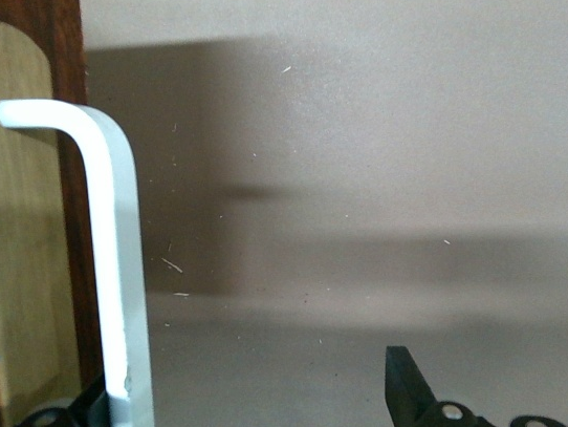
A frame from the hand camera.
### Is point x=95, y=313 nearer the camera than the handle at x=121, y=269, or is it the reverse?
The handle at x=121, y=269.

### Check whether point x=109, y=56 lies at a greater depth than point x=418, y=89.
Yes.

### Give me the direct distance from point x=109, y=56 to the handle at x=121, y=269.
21.0 centimetres.

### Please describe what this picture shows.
The picture shows a curved white bar in front of a wooden object with a dark brown border and a lighter inner panel, beside a speckled grey-brown surface crossed by shadows, with black gripper parts at the lower edge.

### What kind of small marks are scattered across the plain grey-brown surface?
Pale specks and short flecks

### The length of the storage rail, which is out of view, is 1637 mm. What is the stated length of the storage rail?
The stated length of the storage rail is 1637 mm.

